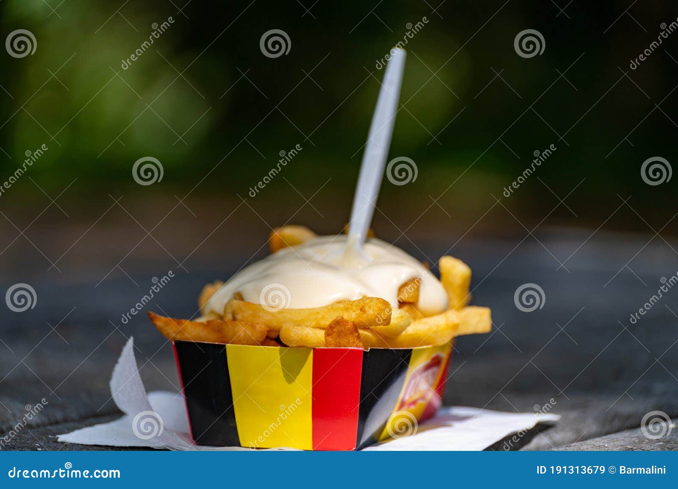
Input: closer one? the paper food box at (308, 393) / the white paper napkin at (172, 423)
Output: the paper food box
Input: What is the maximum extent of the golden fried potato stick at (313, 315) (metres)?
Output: 0.072 metres
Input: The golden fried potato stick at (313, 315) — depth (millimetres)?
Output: 367 millimetres
